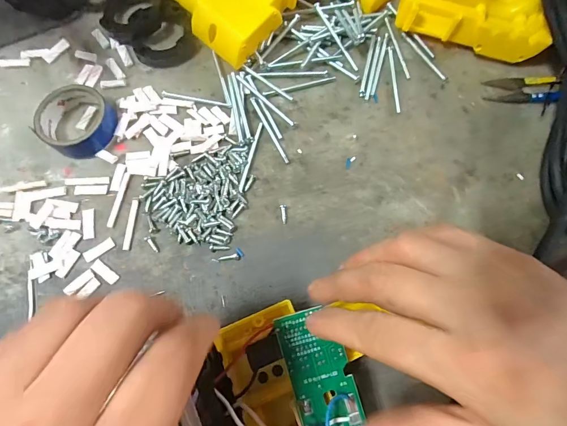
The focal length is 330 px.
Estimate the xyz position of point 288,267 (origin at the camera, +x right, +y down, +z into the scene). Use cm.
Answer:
(0.3, 3.8, 23.3)

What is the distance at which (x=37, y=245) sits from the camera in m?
0.23

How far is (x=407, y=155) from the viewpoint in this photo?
258mm

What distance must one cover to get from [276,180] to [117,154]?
12.4cm

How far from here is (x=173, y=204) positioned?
242mm

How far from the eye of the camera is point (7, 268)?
23.1 centimetres

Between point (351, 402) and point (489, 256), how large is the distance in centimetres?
10.4

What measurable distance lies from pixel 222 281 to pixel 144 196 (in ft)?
0.28

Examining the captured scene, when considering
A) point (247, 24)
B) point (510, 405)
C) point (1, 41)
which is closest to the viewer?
point (510, 405)

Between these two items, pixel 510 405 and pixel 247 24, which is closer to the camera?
pixel 510 405

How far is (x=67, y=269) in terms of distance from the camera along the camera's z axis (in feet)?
0.75

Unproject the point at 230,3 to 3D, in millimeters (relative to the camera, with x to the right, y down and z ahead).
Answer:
(-41, -159, 253)

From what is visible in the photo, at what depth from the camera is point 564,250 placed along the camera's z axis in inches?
8.98

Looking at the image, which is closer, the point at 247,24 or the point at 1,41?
the point at 247,24

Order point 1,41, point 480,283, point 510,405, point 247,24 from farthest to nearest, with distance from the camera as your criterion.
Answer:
point 1,41, point 247,24, point 480,283, point 510,405

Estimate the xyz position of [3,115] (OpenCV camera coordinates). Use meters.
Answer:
(-0.227, -0.079, 0.270)

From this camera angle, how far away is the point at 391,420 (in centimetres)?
14.5

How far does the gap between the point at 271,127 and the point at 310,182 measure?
0.05 m

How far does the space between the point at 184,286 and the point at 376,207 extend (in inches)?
5.82

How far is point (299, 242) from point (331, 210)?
34mm

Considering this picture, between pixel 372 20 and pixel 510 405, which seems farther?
pixel 372 20

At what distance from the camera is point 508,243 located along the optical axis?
0.774 ft

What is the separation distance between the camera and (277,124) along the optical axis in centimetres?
26.3
